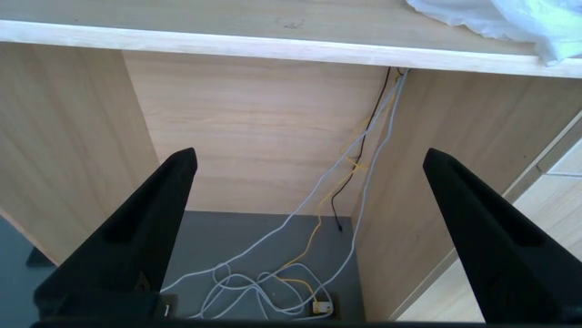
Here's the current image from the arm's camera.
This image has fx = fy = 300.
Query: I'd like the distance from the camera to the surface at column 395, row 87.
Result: 79.2 cm
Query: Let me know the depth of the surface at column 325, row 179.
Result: 107.1 cm
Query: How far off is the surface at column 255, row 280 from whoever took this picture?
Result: 104.9 cm
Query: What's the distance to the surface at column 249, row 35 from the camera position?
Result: 23.3 cm
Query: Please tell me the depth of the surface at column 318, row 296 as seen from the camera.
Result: 103.0 cm
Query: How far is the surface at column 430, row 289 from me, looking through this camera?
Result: 63.7 cm
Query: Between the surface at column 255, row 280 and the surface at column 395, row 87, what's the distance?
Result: 77.4 cm
